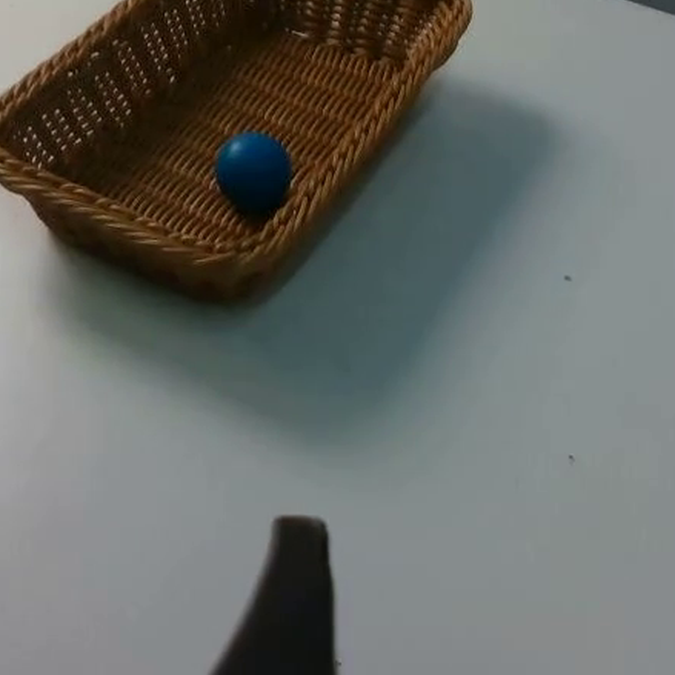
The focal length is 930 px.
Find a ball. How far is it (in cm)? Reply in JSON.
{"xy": [252, 171], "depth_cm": 53.5}
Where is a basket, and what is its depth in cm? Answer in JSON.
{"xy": [94, 214], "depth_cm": 48.2}
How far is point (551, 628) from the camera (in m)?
0.40
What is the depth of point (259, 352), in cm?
49.2
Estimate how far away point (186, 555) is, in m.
0.42
